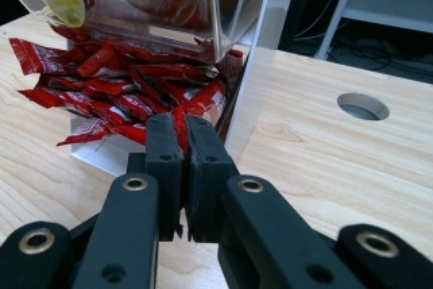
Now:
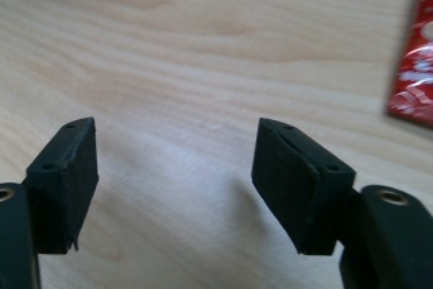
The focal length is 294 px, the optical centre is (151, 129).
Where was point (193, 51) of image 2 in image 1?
out of view
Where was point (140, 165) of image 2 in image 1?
out of view
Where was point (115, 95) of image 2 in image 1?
out of view
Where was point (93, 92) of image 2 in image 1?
out of view
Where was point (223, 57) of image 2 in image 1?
out of view
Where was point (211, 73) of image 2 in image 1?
out of view
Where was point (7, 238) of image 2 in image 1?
on the gripper
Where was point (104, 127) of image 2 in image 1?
out of view
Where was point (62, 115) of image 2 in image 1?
out of view
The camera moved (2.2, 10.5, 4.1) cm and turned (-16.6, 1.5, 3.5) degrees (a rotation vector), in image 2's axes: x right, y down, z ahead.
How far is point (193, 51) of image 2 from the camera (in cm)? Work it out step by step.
Match in image 1: out of view, so can't triangulate
Depth ≈ 15.2 cm
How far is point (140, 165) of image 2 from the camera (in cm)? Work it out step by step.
Match in image 1: out of view, so can't triangulate
Depth ≈ 12.0 cm
